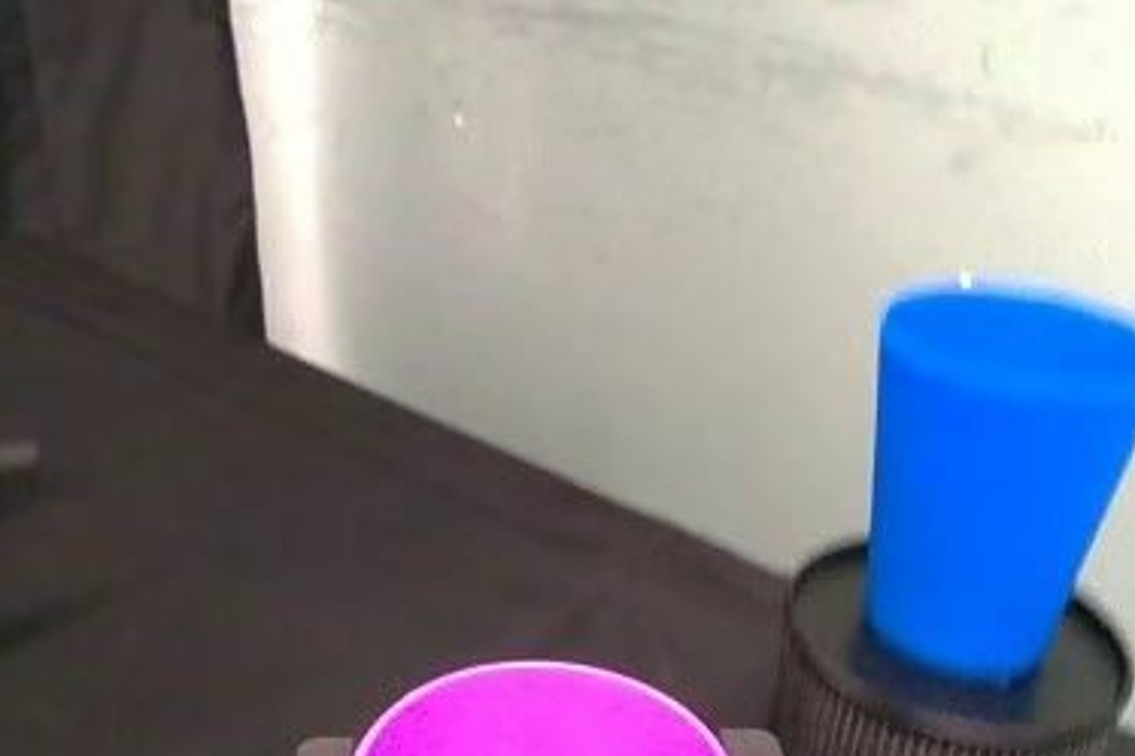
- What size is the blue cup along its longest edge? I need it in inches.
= 3.8
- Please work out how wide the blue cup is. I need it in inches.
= 2.0
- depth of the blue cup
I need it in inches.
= 9.8
